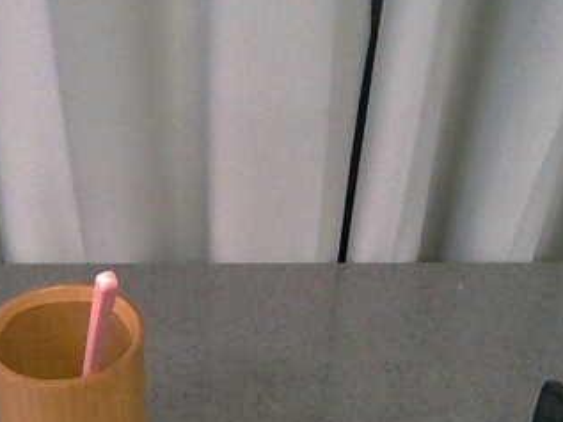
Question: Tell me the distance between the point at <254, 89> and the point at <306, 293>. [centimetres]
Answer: 18 centimetres

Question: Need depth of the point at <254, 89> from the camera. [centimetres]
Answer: 59 centimetres

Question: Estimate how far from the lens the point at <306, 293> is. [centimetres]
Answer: 63 centimetres

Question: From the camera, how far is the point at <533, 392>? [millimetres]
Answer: 534 millimetres

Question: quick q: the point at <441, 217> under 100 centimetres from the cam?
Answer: Yes

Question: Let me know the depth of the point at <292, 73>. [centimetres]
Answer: 58 centimetres

